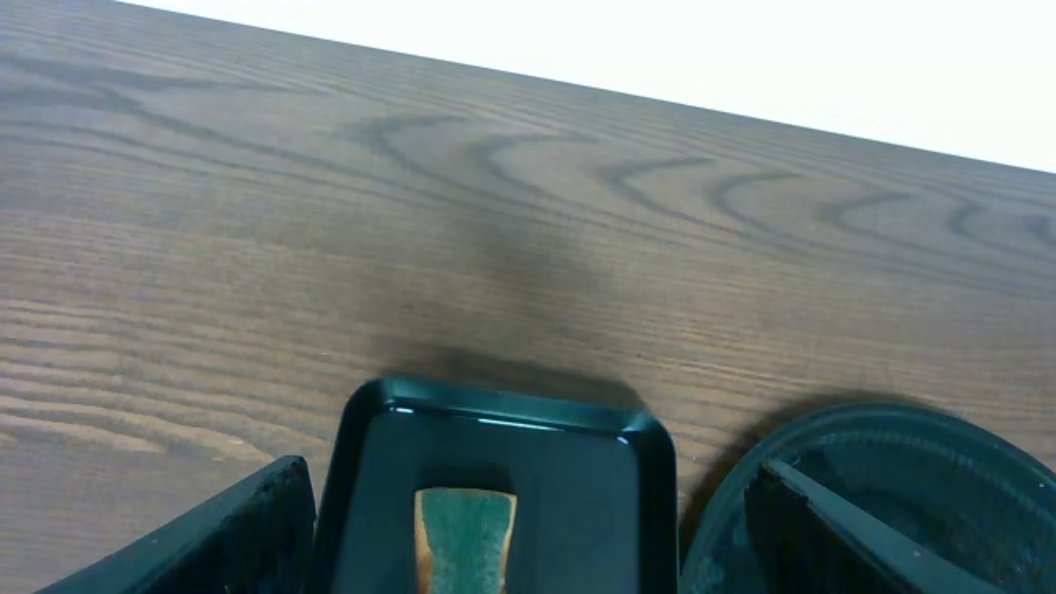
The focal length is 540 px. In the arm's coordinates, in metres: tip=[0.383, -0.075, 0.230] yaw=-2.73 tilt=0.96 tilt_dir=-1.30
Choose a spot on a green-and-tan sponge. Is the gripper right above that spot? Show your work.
Green-and-tan sponge: pixel (466, 533)
Going straight down, the gripper lands at: (452, 549)
Gap right in the image ≈ 0.007 m
Gap up in the image ≈ 0.008 m
Image right, in the arm's axes = (cos(yaw), sin(yaw)) = (cos(-2.73), sin(-2.73)) = (-0.916, -0.400)
Image up, in the arm's axes = (-sin(yaw), cos(yaw)) = (0.400, -0.916)
Move = gap right · image right + gap up · image up = 0.007 · (-0.916, -0.400) + 0.008 · (0.400, -0.916) = (-0.003, -0.010) m
New position = tip + move = (0.383, -0.075) + (-0.003, -0.010) = (0.380, -0.085) m
Distance to move = √((-0.003)² + (-0.010)²) = 0.010 m
Lined up (within 0.02 m)? 0.010 < 0.02, so yes
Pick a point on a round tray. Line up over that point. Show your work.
Round tray: pixel (924, 454)
Going straight down, the gripper lands at: (452, 549)
Gap right in the image ≈ 0.325 m
Gap up in the image ≈ 0.065 m
Image right, in the arm's axes = (cos(yaw), sin(yaw)) = (cos(-2.73), sin(-2.73)) = (-0.916, -0.400)
Image up, in the arm's axes = (-sin(yaw), cos(yaw)) = (0.400, -0.916)
Move = gap right · image right + gap up · image up = 0.325 · (-0.916, -0.400) + 0.065 · (0.400, -0.916) = (-0.272, -0.190) m
New position = tip + move = (0.383, -0.075) + (-0.272, -0.190) = (0.111, -0.265) m
Distance to move = √((-0.272)² + (-0.190)²) = 0.332 m
Lined up to begin with (within 0.02 m)? 0.332 ≥ 0.02, so no
